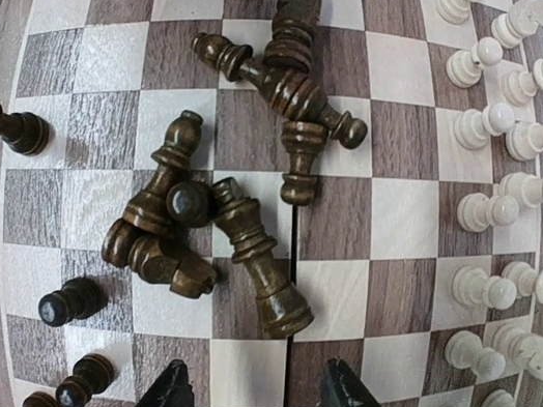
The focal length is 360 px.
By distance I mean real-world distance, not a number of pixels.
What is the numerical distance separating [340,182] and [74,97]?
10.9cm

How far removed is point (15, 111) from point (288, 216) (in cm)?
12.2

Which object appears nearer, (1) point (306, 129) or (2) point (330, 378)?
(2) point (330, 378)

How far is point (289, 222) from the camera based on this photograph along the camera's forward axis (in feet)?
0.41

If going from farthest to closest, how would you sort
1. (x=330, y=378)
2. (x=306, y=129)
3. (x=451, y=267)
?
(x=451, y=267)
(x=306, y=129)
(x=330, y=378)

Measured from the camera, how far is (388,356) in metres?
0.13

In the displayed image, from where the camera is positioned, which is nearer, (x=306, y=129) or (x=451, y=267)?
(x=306, y=129)

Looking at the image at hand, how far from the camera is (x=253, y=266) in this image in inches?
4.42

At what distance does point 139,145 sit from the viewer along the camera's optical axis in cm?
12.3

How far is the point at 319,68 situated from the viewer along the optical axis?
129 mm

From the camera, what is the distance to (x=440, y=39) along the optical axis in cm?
13.5

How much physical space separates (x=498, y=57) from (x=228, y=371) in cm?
15.7

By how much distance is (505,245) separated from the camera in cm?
13.5

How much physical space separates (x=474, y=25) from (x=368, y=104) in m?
0.08

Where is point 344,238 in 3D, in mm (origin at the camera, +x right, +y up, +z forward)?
(27, -13, 128)

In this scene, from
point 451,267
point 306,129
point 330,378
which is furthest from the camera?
point 451,267

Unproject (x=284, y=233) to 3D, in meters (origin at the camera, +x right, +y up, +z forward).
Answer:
(0.005, -0.011, 0.126)

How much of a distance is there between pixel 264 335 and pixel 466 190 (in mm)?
100

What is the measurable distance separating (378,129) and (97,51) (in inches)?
4.58

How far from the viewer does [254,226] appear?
0.11 metres

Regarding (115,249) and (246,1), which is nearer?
(115,249)

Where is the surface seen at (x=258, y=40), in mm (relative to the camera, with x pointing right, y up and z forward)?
(-5, 63, 127)

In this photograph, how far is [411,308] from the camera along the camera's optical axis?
0.13 m
